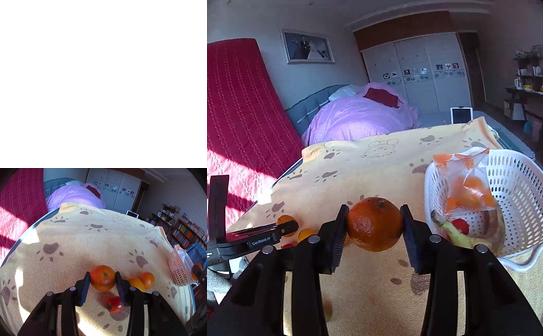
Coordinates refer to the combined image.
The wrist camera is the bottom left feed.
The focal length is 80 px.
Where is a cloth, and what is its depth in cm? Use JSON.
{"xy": [77, 245], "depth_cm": 18.6}
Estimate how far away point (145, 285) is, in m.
0.129
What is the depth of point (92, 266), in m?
0.161
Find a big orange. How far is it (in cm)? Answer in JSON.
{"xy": [103, 278], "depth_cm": 9.9}
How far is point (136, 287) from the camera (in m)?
0.113
